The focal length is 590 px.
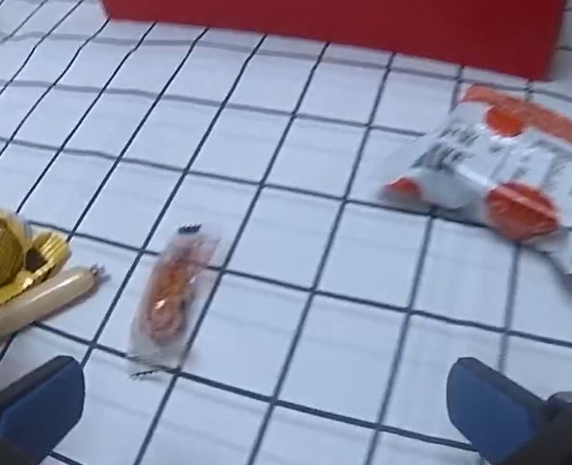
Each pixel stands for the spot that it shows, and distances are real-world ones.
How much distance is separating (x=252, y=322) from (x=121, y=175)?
0.106m

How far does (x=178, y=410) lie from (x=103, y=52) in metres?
0.236

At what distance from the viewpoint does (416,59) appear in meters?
0.308

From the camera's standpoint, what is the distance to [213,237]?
25.0cm

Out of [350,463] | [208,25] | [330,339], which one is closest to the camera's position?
[350,463]

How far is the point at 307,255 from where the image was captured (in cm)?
24.1

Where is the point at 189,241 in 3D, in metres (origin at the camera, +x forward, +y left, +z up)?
(0.242, 0.040, -0.004)

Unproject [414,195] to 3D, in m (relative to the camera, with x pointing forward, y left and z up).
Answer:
(0.253, -0.056, 0.016)

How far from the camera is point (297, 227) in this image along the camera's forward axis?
0.250 metres

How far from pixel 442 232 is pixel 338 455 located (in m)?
0.102

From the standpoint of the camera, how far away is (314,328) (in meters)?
0.220

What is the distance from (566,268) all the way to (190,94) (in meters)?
0.208

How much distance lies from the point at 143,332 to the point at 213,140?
0.111 m

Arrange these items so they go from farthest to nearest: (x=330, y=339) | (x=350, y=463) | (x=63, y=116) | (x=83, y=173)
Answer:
(x=63, y=116) → (x=83, y=173) → (x=330, y=339) → (x=350, y=463)

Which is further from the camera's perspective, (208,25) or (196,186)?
(208,25)

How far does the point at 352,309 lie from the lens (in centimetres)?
22.3

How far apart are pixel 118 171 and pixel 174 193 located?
0.116 feet

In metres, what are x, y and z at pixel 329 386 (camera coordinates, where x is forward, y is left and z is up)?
(0.206, -0.016, -0.055)

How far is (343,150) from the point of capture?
0.273 metres

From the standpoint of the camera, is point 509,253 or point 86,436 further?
point 509,253

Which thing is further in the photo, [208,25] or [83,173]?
[208,25]

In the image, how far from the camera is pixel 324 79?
30.6 centimetres

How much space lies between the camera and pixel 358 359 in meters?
0.211
